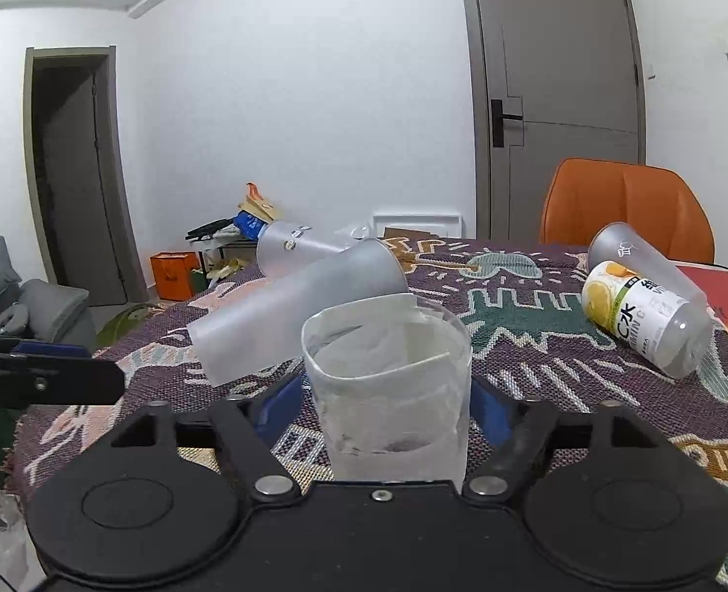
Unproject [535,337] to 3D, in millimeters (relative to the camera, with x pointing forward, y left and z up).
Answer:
(302, -154, -37)

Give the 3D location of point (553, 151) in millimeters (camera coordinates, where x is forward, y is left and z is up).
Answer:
(1456, -882, 683)

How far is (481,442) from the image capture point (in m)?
0.198

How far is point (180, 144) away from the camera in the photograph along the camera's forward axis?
2.042m

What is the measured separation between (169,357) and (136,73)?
2752 millimetres

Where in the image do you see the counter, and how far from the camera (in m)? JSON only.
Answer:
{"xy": [543, 312], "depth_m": 0.344}

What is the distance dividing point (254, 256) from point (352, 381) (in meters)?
2.040

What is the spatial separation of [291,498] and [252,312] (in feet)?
0.813

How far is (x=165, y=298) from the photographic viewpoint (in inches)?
97.83

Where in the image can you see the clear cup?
[386, 390]

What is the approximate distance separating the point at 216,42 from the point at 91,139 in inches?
50.00

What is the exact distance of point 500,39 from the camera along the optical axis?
4.325 ft

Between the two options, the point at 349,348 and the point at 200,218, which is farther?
the point at 200,218

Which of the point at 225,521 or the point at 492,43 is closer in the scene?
the point at 225,521

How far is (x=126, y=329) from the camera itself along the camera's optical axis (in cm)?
212.5

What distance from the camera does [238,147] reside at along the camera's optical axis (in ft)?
6.378

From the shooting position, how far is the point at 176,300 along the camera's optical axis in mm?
2424

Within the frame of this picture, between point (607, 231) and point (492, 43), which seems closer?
point (607, 231)

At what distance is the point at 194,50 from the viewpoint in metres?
1.756
